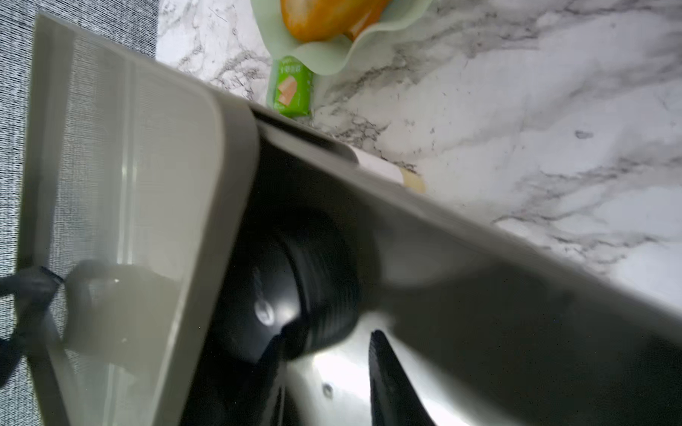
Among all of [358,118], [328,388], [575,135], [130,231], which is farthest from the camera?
[358,118]

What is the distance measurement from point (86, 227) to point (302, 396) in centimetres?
13.7

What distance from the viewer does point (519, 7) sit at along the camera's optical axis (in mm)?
207

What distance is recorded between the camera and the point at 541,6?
0.201m

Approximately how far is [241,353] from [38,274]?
0.141 meters

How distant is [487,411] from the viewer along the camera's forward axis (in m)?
0.092

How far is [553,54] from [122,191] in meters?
0.286

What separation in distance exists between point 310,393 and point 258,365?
59 millimetres

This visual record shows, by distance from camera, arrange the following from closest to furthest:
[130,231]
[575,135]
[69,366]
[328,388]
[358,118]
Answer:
[130,231] < [328,388] < [69,366] < [575,135] < [358,118]

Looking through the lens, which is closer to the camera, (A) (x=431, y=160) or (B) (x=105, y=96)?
(B) (x=105, y=96)

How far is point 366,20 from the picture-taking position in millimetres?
232

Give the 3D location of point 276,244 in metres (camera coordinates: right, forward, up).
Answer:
(-0.024, 0.091, -0.010)

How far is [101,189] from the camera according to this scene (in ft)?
0.359

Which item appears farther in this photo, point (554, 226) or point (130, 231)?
point (554, 226)

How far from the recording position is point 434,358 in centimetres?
9.7

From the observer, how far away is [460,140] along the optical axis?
0.227 m

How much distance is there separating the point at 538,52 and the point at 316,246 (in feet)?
0.758

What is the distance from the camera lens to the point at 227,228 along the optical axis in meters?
0.061

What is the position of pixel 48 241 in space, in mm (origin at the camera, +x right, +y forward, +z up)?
(-190, 151, -17)

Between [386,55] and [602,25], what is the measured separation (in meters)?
0.155

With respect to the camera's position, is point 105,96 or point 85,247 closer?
point 105,96

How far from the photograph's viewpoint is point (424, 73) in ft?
0.789

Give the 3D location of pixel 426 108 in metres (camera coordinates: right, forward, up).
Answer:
(0.079, 0.240, 0.091)
